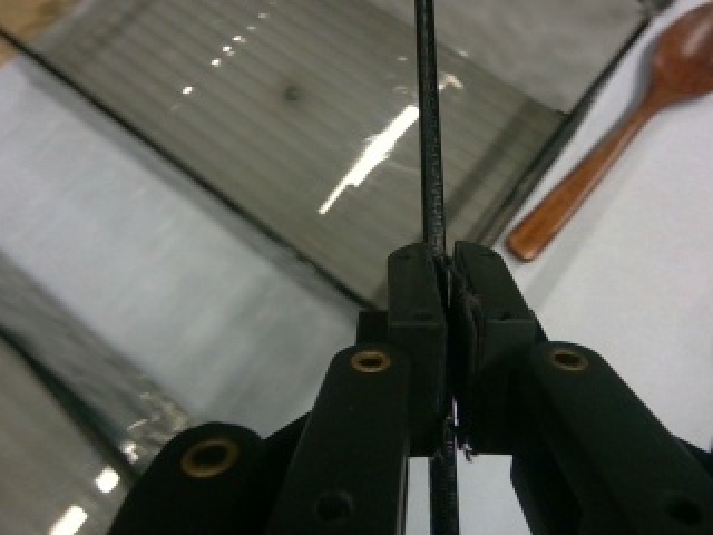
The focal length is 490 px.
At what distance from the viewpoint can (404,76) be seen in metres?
0.253

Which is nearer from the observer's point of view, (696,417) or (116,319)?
(696,417)

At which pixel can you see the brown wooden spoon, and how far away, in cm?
[696, 56], 23.1 cm

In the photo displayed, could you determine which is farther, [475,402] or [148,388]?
[148,388]

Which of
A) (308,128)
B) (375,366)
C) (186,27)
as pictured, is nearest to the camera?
(375,366)

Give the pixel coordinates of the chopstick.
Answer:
(428,132)

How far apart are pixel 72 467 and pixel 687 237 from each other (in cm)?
29.0

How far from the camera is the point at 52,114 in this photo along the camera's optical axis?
0.863 ft

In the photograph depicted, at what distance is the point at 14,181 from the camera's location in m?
0.253

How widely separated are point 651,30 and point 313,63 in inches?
7.34

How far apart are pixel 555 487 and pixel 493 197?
0.185 meters

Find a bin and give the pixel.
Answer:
(290, 123)

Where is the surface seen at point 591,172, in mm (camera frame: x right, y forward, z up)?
(113, 223, 45)

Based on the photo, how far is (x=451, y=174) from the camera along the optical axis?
235mm

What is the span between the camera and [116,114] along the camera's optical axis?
0.852ft

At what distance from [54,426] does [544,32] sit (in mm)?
273

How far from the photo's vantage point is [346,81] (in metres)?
0.254

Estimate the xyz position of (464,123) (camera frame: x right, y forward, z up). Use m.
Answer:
(0.055, 0.243, 0.073)

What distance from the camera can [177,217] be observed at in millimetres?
240

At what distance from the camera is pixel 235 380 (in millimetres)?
215
